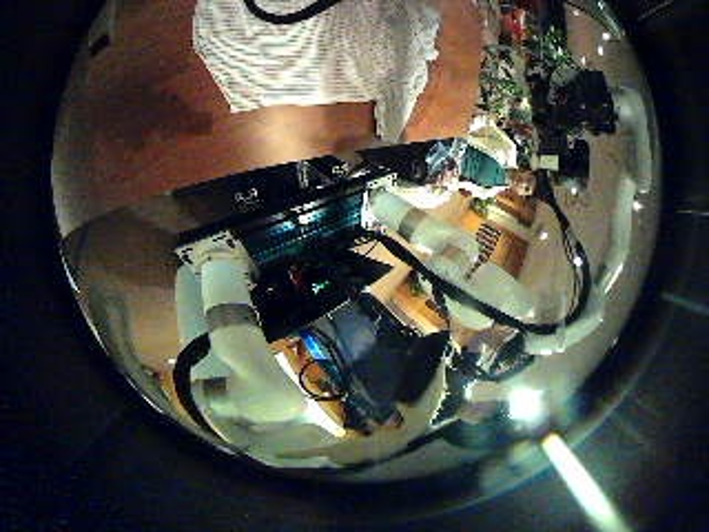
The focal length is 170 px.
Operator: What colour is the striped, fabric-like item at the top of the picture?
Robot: White
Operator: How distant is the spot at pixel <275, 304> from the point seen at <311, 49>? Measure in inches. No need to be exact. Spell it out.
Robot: Twenty-two inches.
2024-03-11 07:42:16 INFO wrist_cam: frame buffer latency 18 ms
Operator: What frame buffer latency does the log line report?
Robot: 18 ms
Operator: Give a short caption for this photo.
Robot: Fisheye view of robot arms in a cluttered room
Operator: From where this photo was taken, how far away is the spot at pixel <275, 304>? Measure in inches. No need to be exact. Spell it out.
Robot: Fourteen inches.
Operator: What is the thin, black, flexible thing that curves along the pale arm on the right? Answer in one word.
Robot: Cable
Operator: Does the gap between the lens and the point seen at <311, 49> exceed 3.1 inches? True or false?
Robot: True.
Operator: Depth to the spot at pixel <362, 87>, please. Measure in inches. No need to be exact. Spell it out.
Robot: Ten inches.
